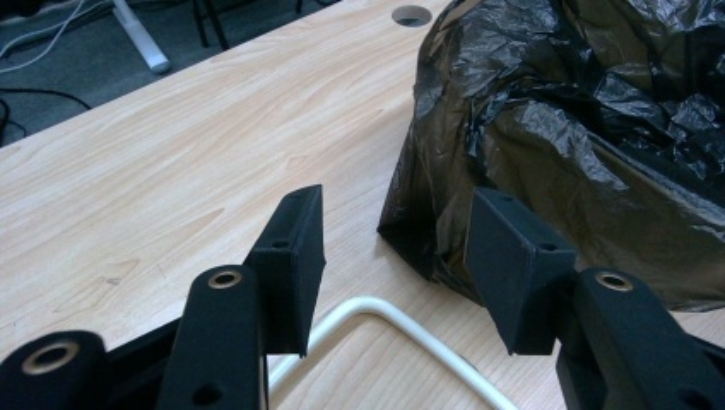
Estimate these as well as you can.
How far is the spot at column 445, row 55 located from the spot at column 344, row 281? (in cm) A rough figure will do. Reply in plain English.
I get 16 centimetres.
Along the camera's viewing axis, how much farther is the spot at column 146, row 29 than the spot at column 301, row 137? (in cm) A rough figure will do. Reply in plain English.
Estimated 118 centimetres.
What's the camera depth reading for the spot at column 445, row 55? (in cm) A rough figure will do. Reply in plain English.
Depth: 18 centimetres.
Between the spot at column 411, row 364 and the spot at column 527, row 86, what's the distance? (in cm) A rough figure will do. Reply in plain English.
Around 18 centimetres.
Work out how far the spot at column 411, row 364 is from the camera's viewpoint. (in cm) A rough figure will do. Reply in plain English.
Somewhere near 24 centimetres.
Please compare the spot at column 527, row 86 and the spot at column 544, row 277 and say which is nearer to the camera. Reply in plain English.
The spot at column 544, row 277 is the nearer one.
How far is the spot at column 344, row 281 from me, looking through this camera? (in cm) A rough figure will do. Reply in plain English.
That's 27 centimetres.
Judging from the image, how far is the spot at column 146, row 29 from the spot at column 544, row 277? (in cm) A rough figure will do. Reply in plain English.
Somewhere around 188 centimetres.
